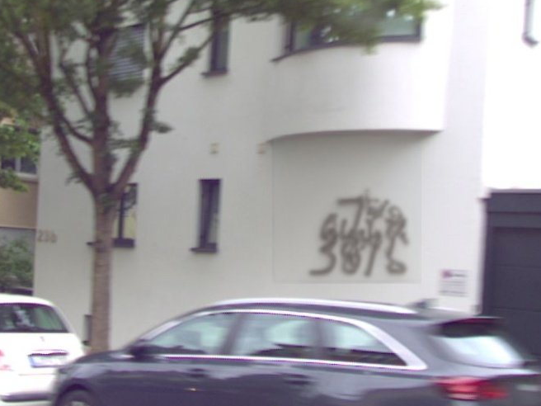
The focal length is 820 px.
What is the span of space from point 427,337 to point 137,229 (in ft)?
34.2

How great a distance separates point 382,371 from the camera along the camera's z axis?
5488mm

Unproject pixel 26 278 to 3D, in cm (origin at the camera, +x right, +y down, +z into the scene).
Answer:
(-622, 186, 2031)

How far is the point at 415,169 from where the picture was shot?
39.6 feet

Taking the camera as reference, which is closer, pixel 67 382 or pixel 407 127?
pixel 67 382

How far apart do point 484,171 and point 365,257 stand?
2153 mm

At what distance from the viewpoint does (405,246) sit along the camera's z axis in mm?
12041

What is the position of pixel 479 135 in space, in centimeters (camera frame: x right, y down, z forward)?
(276, -85, 1153)

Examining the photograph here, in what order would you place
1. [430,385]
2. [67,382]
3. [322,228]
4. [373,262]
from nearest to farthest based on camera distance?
[430,385]
[67,382]
[373,262]
[322,228]

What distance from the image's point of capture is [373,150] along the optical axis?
12482 mm

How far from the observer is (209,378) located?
624 centimetres

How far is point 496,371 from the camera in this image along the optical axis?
17.6 ft

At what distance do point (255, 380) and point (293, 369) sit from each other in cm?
29

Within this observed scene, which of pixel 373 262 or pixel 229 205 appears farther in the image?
pixel 229 205

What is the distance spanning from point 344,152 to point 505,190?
2.39 meters

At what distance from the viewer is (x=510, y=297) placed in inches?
450

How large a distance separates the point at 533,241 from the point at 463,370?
6505 millimetres

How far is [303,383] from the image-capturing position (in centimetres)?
566

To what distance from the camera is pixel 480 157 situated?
1150cm

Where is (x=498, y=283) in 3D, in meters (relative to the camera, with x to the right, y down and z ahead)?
(3.05, 1.07, 11.55)

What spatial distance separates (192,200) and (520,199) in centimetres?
565

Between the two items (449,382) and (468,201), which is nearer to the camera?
(449,382)

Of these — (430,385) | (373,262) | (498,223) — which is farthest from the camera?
(373,262)
